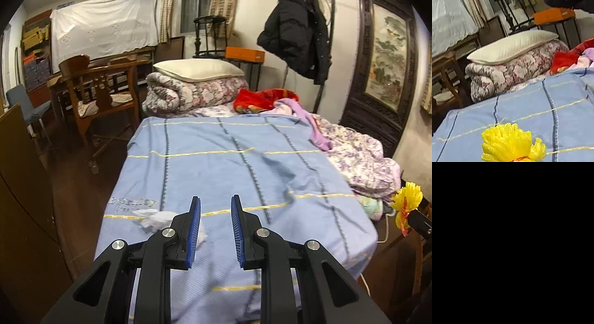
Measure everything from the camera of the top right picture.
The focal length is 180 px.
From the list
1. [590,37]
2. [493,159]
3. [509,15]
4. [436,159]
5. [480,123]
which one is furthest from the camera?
[509,15]

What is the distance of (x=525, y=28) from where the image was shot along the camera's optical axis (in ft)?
6.231

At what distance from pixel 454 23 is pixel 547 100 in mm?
3203

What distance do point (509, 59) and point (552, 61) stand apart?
1.134 feet

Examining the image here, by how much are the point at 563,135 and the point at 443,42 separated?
3231 mm

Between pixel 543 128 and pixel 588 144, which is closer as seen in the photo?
pixel 588 144

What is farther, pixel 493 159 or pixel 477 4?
pixel 477 4

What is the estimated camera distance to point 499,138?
12.2 cm

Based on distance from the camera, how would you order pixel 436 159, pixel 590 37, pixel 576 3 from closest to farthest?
pixel 436 159 < pixel 576 3 < pixel 590 37

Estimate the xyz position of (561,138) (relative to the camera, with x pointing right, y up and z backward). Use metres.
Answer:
(0.088, -0.102, -0.301)

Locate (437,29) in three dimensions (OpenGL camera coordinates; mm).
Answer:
(-1382, 1027, -3036)

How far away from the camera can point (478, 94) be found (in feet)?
4.406

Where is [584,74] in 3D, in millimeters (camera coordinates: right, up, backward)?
(249, 32, -600)

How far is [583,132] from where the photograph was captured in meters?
0.298

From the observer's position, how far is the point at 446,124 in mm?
589

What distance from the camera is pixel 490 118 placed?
0.496 m

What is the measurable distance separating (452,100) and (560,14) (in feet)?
3.654

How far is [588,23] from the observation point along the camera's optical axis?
61.41 inches

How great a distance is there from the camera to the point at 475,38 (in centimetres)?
340.8

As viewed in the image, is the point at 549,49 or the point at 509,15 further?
the point at 509,15

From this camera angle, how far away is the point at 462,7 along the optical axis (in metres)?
3.264

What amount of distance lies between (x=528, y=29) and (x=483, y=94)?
39.21 inches
